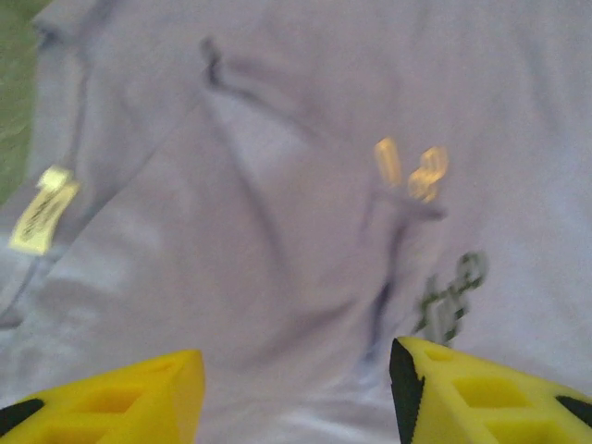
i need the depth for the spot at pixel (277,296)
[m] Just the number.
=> 0.199
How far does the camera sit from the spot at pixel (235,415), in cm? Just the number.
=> 20.3
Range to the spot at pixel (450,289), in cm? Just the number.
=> 20.3
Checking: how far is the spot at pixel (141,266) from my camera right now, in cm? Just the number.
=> 19.5
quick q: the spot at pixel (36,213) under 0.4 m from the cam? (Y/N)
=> Y
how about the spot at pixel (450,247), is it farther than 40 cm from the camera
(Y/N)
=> N
